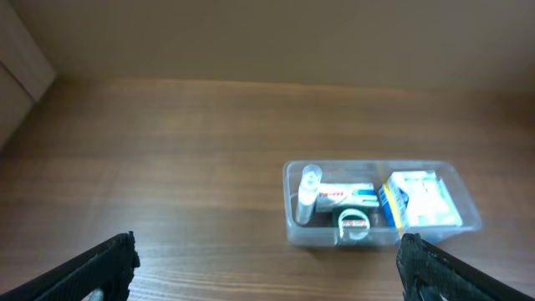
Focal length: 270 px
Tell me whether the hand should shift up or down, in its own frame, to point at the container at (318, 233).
down
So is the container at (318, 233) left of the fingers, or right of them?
right
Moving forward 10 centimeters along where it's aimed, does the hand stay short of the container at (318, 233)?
yes
